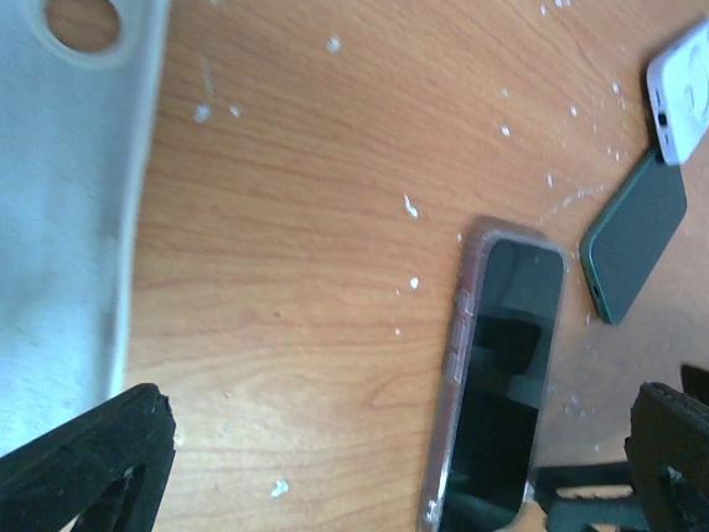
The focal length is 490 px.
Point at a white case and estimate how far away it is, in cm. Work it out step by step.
Location: (687, 78)
Endpoints: (683, 36), (694, 150)
Size in the image = √((694 − 683)² + (150 − 36)²) = 115 px
Physical size ≈ 8.4 cm
Distance from the camera = focal length × physical size / size in the image = 490 × 8.4 / 115 = 35.8 cm
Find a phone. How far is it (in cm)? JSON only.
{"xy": [626, 239], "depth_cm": 32.1}
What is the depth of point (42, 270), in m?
0.115
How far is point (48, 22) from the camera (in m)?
0.114
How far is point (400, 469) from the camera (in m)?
0.208
